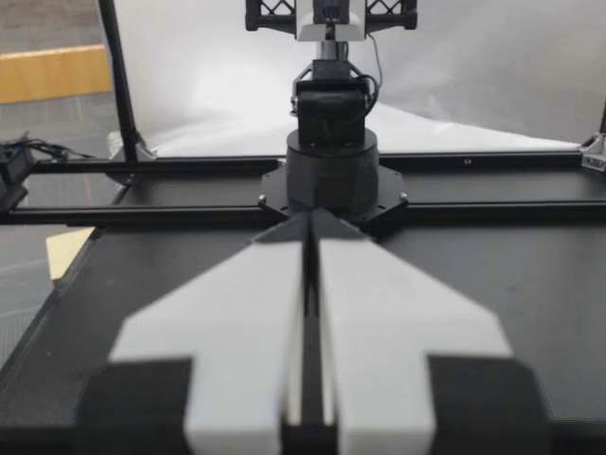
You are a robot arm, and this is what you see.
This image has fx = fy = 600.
Q: Please tell me the depth of the spot at pixel (143, 45) as seen from the camera.
A: 85.7 centimetres
Q: What's the camera depth reading for the spot at pixel (85, 63)?
A: 268.7 centimetres
Q: Please tell me the depth of the spot at pixel (576, 41) as seen from the camera.
A: 88.7 centimetres
Q: How far into the scene is the spot at pixel (581, 361), counting from the camera?
A: 46.9 centimetres
Q: From where this photo was taken, how far away is the spot at pixel (522, 107)?
A: 95.4 centimetres
Q: From where this photo was taken, how far away is the spot at pixel (170, 138)?
A: 90.6 centimetres
Q: Need depth of the spot at pixel (118, 58) from the camera.
A: 82.2 centimetres
